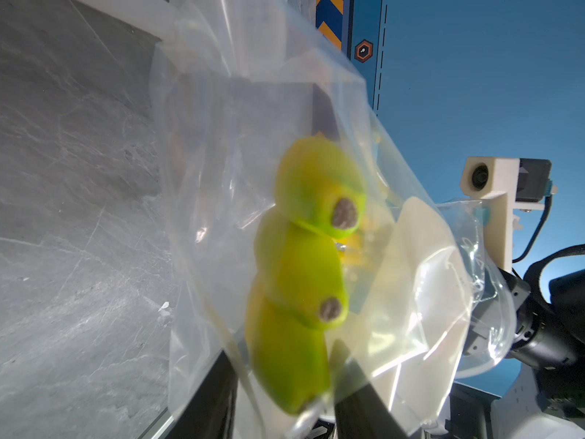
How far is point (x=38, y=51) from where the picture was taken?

about 15.4 cm

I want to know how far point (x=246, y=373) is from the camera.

about 8.2 cm

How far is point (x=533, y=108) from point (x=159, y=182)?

about 70.1 cm

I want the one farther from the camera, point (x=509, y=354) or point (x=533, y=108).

point (x=533, y=108)

